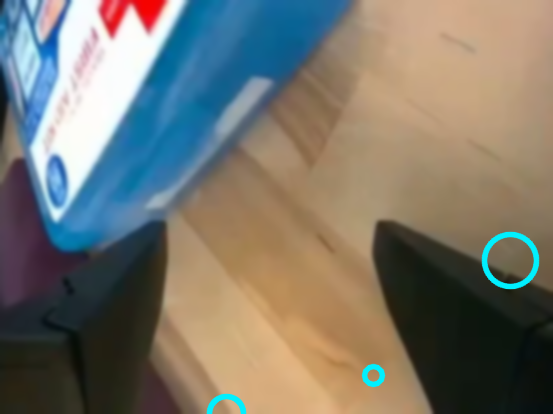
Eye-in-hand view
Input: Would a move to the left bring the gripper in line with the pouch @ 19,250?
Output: yep
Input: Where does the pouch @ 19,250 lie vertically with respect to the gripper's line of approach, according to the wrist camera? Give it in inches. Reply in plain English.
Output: Relative to where the jaws point in the wrist view, the pouch @ 19,250 is 2.6 in down.
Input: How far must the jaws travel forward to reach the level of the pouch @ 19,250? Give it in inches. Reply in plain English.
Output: The forward offset of the pouch @ 19,250 from the gripper's fingertips along the tool axis is 4.3 in.
